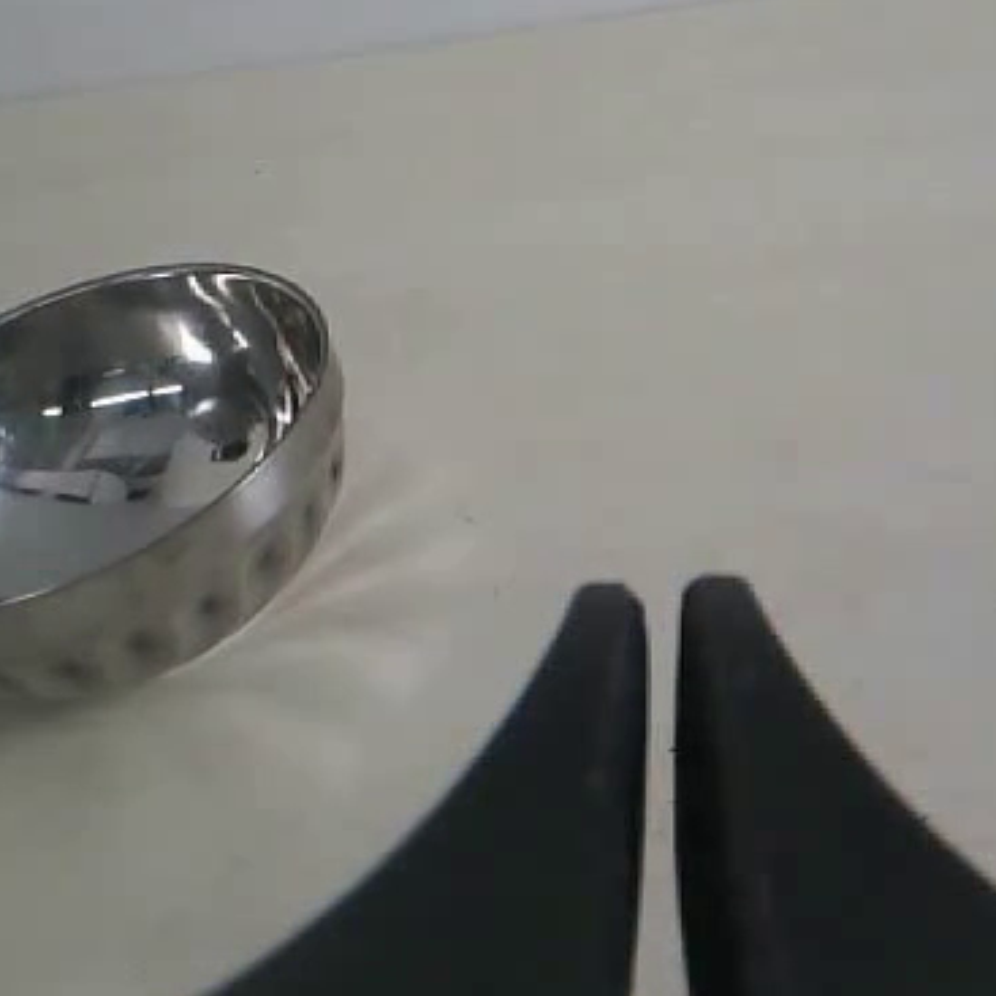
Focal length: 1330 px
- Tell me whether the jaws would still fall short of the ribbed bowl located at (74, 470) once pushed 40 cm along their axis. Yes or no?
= No
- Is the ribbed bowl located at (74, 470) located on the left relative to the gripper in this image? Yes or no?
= Yes
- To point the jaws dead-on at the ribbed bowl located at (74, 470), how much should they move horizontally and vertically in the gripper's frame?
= 18.1 cm to the left, 12.0 cm down
